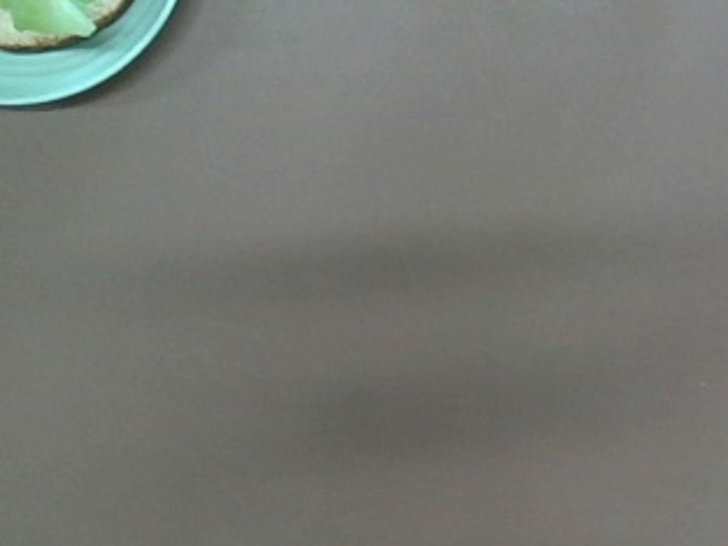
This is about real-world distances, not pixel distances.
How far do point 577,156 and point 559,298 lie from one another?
82 millimetres

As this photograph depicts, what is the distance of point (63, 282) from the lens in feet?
1.761

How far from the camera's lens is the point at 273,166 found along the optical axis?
1.677 feet

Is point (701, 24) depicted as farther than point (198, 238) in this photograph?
No

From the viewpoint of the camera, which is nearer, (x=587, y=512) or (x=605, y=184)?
(x=605, y=184)

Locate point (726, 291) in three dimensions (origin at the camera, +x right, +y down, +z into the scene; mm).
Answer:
(212, 11, 503)

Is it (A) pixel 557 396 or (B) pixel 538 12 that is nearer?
(B) pixel 538 12

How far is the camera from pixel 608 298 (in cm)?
51.0

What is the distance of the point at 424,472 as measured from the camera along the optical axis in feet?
1.781

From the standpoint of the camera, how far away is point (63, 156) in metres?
0.521

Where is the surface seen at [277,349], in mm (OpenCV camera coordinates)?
(-47, 44, 534)

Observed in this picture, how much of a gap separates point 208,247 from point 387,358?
0.389ft

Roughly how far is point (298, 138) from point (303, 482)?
8.01 inches

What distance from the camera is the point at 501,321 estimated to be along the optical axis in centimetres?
51.8

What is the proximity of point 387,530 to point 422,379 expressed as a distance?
99 millimetres

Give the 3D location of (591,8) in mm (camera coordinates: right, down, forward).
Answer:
(124, -145, 477)

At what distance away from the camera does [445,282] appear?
20.31 inches

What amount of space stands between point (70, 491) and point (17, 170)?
0.189 m

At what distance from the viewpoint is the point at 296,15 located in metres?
0.493

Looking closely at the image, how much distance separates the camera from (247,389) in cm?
54.1

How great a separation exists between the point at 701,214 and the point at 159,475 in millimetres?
352
